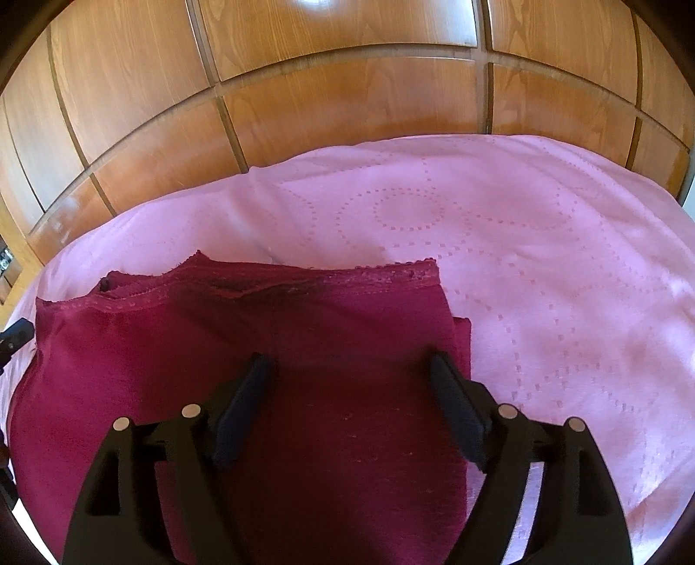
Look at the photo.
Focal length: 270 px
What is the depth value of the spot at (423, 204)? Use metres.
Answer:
0.20
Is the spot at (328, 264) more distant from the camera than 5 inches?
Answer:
yep
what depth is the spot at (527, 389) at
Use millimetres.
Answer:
104
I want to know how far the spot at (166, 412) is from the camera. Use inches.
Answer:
4
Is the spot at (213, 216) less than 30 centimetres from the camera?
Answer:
yep
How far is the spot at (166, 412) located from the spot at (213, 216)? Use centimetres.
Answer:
20
